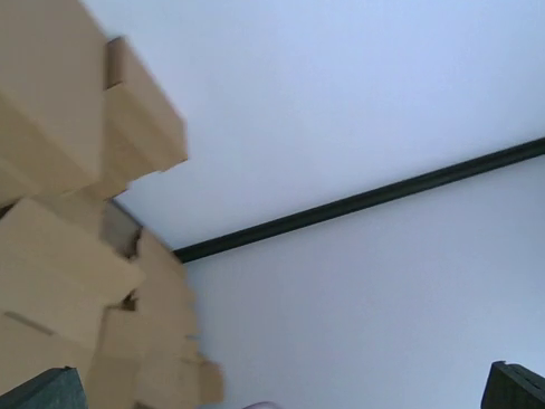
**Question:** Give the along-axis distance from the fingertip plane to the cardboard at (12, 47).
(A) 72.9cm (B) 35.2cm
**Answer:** (B) 35.2cm

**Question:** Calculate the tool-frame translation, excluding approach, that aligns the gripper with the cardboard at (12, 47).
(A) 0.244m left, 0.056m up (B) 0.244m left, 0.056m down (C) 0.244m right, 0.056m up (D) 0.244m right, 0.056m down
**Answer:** (A) 0.244m left, 0.056m up

